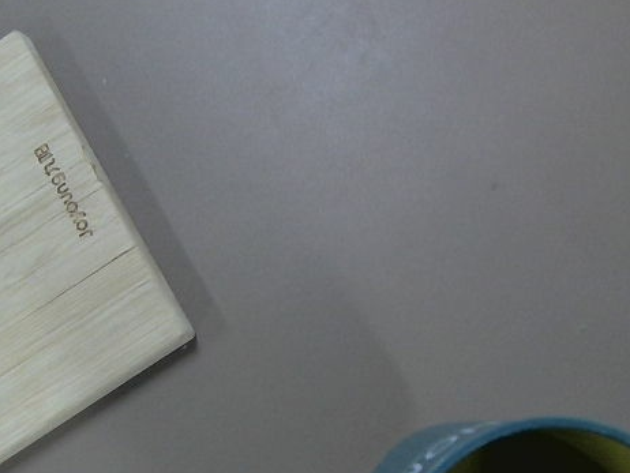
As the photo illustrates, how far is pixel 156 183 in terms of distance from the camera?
0.404 meters

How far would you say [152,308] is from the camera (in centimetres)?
37.2

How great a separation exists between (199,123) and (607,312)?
26.9cm

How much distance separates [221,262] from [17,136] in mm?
156

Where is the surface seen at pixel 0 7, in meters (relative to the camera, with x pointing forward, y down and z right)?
(0.443, -0.159, -0.218)

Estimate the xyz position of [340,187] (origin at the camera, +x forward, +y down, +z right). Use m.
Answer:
(0.385, -0.030, 0.015)

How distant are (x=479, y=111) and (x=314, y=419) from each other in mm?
207

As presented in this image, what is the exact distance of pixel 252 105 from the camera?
403 mm

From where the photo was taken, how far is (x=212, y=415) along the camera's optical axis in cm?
37.2

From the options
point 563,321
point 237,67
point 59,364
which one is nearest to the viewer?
point 563,321

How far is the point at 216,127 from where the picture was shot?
404 millimetres

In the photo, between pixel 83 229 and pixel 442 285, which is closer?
pixel 442 285

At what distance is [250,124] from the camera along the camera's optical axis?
0.401 m

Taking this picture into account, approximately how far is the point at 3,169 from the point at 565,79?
13.87 inches

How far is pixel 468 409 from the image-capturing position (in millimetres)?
350

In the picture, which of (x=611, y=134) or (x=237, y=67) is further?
(x=237, y=67)

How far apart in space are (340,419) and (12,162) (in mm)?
260

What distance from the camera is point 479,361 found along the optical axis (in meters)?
0.353

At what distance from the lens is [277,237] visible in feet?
1.262

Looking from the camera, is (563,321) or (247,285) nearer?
(563,321)

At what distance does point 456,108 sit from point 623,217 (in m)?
0.115

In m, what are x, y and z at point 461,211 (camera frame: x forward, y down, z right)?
(0.370, -0.014, 0.086)

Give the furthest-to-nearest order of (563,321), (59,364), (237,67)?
1. (237,67)
2. (59,364)
3. (563,321)
